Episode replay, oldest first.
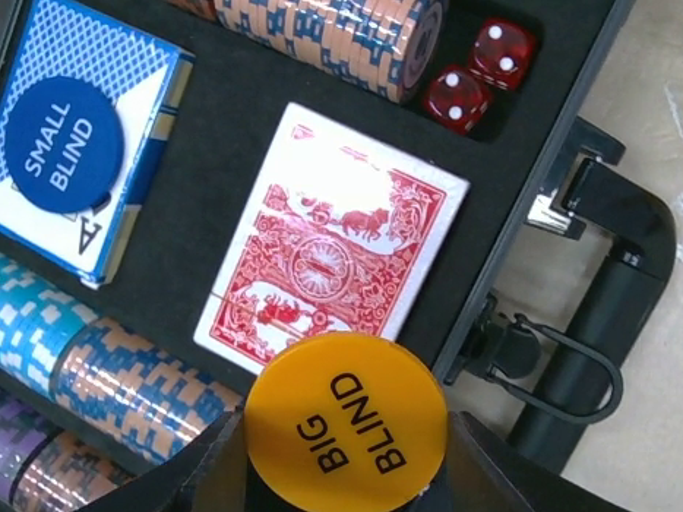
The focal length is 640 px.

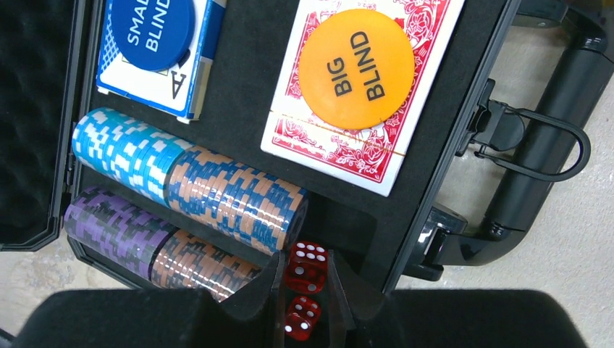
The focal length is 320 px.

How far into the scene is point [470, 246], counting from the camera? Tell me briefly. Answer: Roughly 156 mm from the viewpoint.
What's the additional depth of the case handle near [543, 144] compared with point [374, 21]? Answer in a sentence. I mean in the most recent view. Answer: It's 24 mm deeper.
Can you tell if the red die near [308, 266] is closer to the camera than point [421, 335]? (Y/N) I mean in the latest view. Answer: N
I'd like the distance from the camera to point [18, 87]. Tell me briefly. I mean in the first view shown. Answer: 237 mm from the camera.
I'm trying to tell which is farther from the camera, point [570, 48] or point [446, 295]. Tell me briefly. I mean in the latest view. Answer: Probably point [570, 48].
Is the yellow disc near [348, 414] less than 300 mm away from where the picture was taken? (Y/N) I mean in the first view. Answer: Y
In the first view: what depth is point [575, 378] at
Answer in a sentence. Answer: I'd estimate 227 mm.
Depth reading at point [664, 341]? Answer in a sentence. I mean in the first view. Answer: That's 239 mm.
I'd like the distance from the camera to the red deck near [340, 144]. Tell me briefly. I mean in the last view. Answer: Somewhere near 142 mm.
